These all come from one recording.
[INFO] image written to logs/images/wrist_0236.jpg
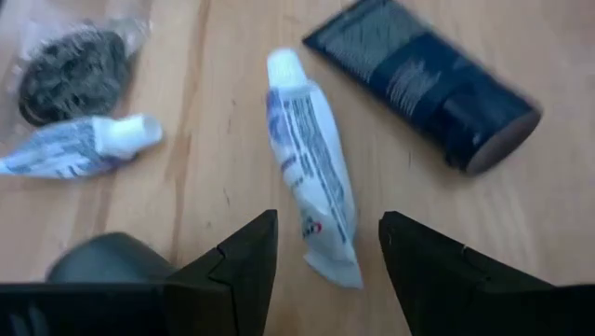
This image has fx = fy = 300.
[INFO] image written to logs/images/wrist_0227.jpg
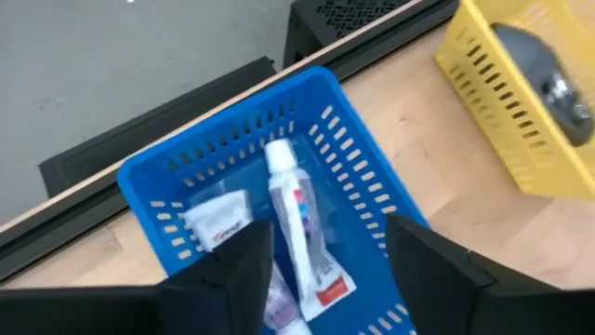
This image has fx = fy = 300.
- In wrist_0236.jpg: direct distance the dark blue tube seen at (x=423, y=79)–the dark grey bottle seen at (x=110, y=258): 124 millimetres.
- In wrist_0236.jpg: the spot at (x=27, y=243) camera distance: 167 millimetres.
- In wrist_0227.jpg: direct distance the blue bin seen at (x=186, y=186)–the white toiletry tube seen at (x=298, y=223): 67 millimetres.
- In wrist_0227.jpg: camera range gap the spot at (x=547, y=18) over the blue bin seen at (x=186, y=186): 65 millimetres.
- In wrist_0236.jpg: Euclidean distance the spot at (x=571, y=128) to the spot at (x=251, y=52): 142 millimetres.
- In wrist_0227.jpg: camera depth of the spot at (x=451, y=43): 208 millimetres.
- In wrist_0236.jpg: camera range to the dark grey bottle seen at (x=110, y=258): 105 millimetres.
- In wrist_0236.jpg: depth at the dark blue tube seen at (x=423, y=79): 99 millimetres.
